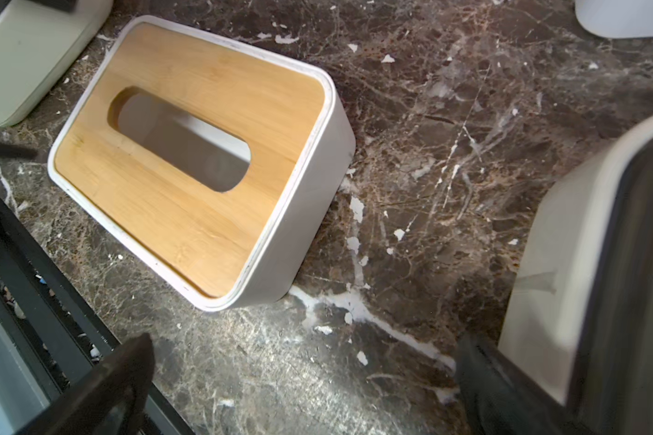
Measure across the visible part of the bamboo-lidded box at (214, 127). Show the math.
Physical size ≈ 12.3 cm
Opposite edges: (147, 264), (254, 47)
Apparent size = √((254 − 147)² + (264 − 47)²) = 242 px
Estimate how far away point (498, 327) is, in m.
0.153
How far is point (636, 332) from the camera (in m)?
0.086
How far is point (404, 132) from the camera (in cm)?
19.6
